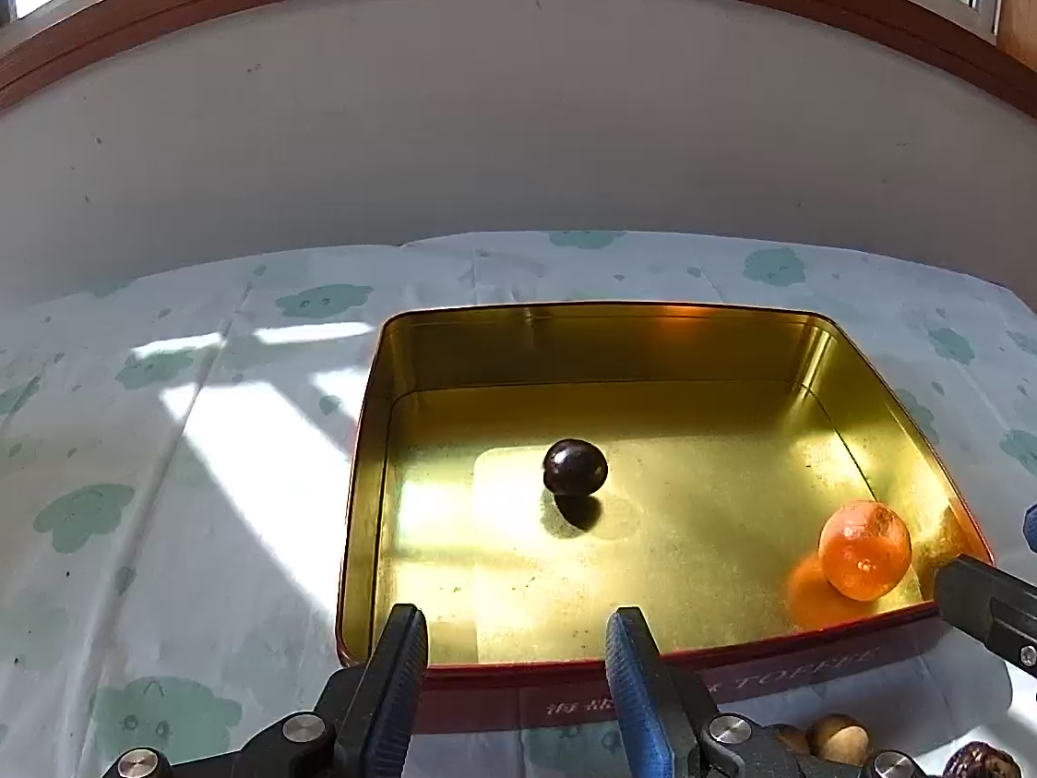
the small dark round fruit seen at (576, 467) width (real)	3cm
d(the orange seen at (866, 550), the small dark round fruit seen at (576, 467))	12cm
